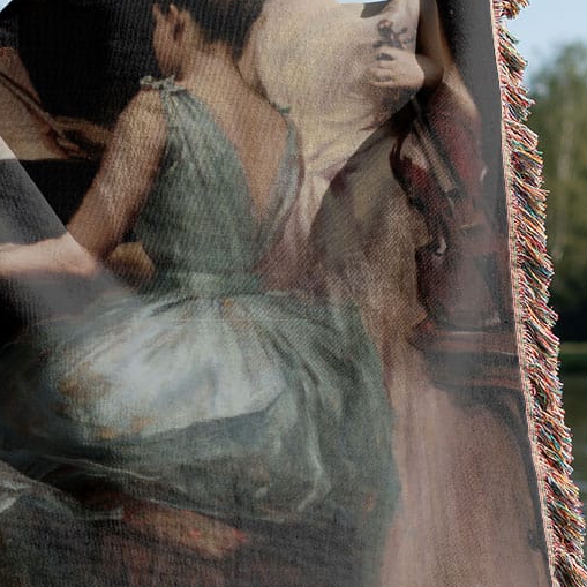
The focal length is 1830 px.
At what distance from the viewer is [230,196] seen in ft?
10.1

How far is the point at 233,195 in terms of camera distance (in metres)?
3.08

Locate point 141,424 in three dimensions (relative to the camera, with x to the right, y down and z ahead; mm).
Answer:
(-248, 214, 2967)

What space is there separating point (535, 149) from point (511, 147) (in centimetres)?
10

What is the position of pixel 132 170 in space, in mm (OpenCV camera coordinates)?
(-271, -207, 3064)

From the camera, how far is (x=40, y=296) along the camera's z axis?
3.02 m

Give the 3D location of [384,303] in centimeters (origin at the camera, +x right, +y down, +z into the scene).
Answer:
(16, 2, 315)

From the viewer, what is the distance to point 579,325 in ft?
239

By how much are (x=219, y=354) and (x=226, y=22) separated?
56 cm

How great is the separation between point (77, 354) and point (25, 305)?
0.12 meters

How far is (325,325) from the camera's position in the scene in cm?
310

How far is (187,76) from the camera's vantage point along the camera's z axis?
10.1ft

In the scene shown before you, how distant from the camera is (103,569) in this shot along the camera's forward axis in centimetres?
292

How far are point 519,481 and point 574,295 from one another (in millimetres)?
67493

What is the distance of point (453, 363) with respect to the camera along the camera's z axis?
3.20 meters

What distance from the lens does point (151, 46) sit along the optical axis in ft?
10.1

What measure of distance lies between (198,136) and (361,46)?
0.34 m

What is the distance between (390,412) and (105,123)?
685 millimetres
